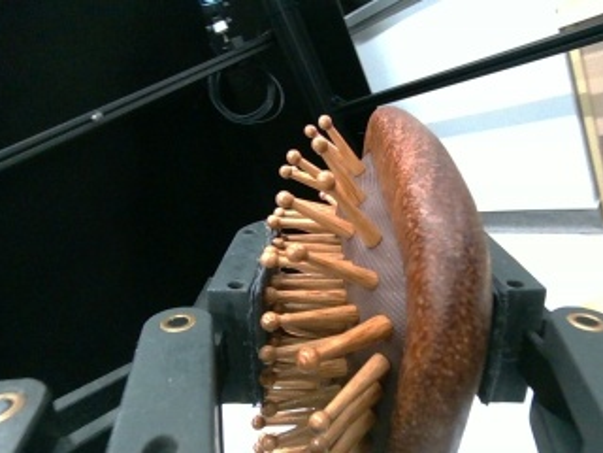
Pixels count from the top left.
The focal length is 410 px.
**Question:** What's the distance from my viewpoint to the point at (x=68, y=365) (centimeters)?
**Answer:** ~116.8 centimeters.

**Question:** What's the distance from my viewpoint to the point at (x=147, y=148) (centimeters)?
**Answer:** ~126.7 centimeters.

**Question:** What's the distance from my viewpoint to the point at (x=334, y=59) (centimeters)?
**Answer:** ~140.3 centimeters.

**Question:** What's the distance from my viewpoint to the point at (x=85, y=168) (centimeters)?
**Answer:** ~116.1 centimeters.

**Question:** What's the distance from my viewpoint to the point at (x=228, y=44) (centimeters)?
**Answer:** ~136.1 centimeters.

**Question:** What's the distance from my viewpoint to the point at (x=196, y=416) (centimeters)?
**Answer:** ~5.5 centimeters.

